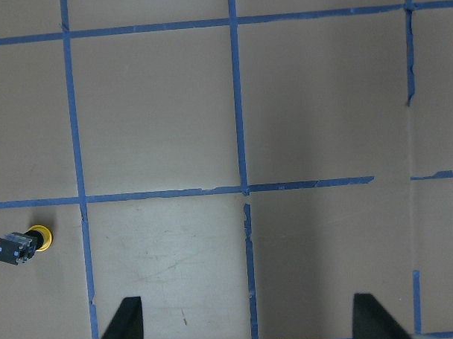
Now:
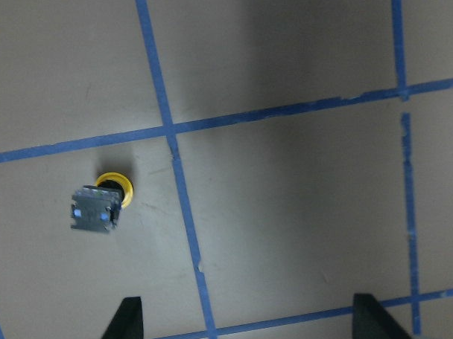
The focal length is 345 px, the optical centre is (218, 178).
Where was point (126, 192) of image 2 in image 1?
[46, 239]
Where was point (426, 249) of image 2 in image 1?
[264, 307]
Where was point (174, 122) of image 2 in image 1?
[86, 195]
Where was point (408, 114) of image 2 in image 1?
[249, 205]
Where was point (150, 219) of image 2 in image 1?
[62, 261]
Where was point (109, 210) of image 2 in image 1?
[20, 250]
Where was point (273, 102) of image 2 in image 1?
[154, 189]
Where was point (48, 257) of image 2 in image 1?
out of view
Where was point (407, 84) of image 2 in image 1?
[248, 184]
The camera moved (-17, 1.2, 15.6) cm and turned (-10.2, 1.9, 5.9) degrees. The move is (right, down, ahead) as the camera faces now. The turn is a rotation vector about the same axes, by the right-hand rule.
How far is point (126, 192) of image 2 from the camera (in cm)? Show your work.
Same point in image 1: (46, 239)
Lens distortion: small
Corrected for the turn = (46, 239) rotated by (10.2, -1.9, -5.9) degrees = (39, 195)
Shift in x = 39 − 126 = -87 px
Pixels from centre = 39 − 218 = -179 px
Depth = (focal length × move right − pixels from centre × move ahead) / shift = (345 × (-17) − (-179) × 15.6) / (-87) = (-5865 − (-2792.4)) / (-87) = -3072.6 / (-87) = 35.3 cm
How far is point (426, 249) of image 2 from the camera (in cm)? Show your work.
Same point in image 1: (264, 307)
Lens distortion: small
Corrected for the turn = (264, 307) rotated by (10.2, -1.9, -5.9) degrees = (260, 236)
Shift in x = 260 − 426 = -166 px
Pixels from centre = 260 − 218 = 42 px
Depth = (focal length × move right − pixels from centre × move ahead) / shift = (345 × (-17) − 42 × 15.6) / (-166) = (-5865 − 655.2) / (-166) = -6520.2 / (-166) = 39.3 cm
